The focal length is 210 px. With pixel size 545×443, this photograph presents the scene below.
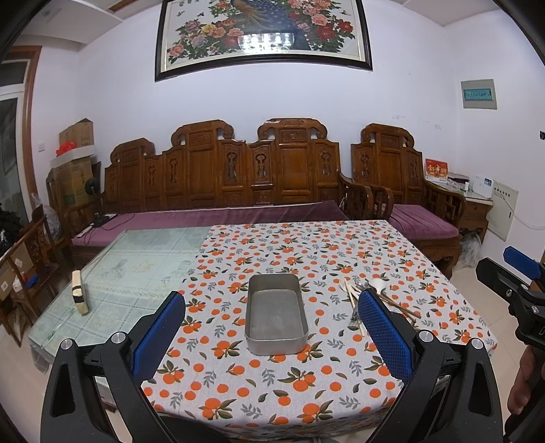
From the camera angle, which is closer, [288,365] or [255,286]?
[288,365]

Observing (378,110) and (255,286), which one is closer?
(255,286)

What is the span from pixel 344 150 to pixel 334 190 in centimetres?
34.4

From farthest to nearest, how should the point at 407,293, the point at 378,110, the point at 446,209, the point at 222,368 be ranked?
the point at 378,110
the point at 446,209
the point at 407,293
the point at 222,368

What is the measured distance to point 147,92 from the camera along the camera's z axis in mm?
1384

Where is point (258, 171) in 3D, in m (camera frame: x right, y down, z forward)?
(-0.106, -0.374, 1.565)

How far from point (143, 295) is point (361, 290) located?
2.049ft

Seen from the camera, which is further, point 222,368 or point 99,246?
point 99,246

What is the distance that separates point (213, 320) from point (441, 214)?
168.5 cm

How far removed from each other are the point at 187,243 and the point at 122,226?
921 millimetres

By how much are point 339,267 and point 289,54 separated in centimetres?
160.1

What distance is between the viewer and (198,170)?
156.9 cm

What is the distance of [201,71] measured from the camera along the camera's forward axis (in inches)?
53.21

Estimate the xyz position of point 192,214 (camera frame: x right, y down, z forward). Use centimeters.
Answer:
(-58.2, -5.7, 147.8)

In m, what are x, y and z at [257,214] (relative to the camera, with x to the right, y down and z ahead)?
(-0.096, -0.046, 1.402)

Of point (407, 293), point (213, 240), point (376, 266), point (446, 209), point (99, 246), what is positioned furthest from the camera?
point (446, 209)

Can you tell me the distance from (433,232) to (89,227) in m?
2.491

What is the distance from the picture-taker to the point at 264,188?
157.6cm

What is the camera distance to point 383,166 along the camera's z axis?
1533 mm

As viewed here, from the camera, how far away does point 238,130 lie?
60.45 inches

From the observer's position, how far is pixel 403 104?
139.6 cm

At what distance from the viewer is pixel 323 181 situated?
5.126 ft

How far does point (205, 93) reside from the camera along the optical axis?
56.15 inches
